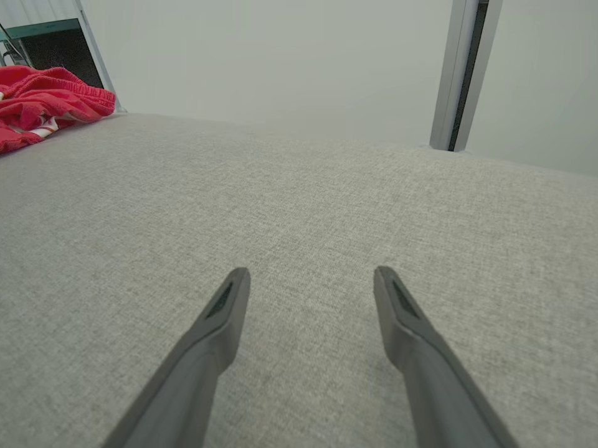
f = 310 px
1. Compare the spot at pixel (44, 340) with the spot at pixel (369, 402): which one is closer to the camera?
the spot at pixel (369, 402)
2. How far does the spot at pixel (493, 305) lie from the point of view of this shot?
117 mm
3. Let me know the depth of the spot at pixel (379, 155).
265 mm
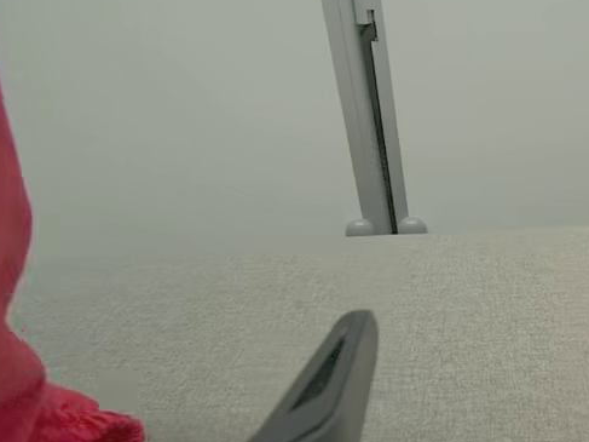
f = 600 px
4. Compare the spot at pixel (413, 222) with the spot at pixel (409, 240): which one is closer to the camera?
the spot at pixel (409, 240)
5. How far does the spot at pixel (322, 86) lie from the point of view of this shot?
796 mm
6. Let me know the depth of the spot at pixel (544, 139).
739 mm
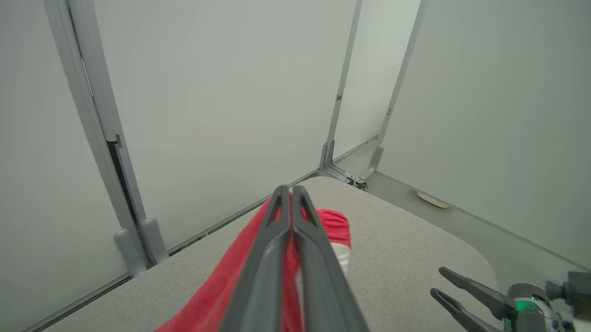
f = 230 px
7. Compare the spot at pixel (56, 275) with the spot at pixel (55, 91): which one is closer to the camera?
the spot at pixel (55, 91)
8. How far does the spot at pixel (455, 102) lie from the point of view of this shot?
923 mm
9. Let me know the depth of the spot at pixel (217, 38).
600 mm
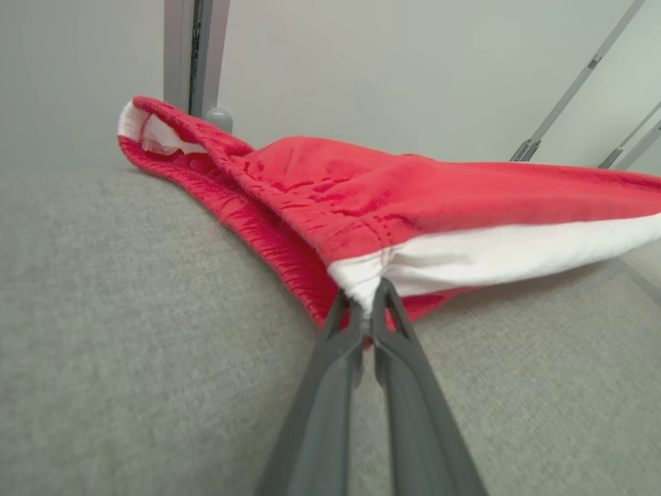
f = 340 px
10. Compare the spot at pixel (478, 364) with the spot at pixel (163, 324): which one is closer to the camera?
the spot at pixel (163, 324)
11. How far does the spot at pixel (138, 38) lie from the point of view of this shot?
414 mm
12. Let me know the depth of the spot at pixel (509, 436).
116 mm
